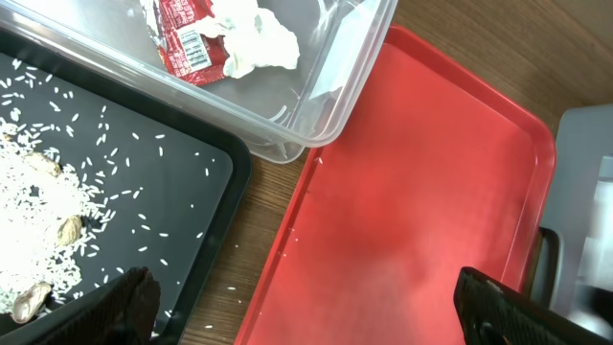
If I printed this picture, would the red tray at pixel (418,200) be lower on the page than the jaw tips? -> No.
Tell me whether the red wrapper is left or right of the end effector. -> Left.
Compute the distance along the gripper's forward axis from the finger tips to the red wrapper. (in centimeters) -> 18.9 centimetres.
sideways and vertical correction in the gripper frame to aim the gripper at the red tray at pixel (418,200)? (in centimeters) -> 11.8 centimetres to the right, then 9.9 centimetres down.
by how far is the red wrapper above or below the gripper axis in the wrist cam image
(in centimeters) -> 4.7 centimetres up.
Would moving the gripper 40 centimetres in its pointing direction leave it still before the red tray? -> No.
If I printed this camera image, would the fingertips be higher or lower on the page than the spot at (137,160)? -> Lower.
